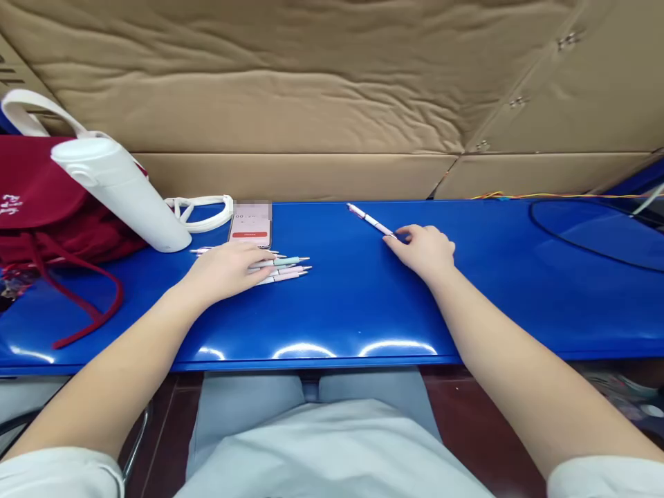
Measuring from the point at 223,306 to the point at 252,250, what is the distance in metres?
0.111

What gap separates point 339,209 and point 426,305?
0.278m

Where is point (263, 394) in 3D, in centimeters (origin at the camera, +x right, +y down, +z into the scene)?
(-12.5, 35.0, 38.0)

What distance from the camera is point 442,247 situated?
0.362 metres

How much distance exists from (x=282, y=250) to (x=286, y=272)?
67mm

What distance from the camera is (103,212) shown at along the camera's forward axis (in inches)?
9.93

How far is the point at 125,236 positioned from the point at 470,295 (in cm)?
49.9

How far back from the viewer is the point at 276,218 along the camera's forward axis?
437 millimetres

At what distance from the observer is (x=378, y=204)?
528 mm

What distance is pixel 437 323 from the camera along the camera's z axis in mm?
322

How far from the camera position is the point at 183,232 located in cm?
34.1

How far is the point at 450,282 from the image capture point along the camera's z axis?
12.70 inches

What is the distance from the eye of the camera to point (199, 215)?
439 mm

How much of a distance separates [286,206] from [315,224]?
0.307 ft

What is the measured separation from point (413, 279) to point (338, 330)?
0.526ft

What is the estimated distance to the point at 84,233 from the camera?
9.48 inches

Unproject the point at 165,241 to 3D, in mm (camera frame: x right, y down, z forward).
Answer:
(-265, -17, 307)

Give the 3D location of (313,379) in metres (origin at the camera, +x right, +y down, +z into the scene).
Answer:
(-0.044, 0.396, 0.501)
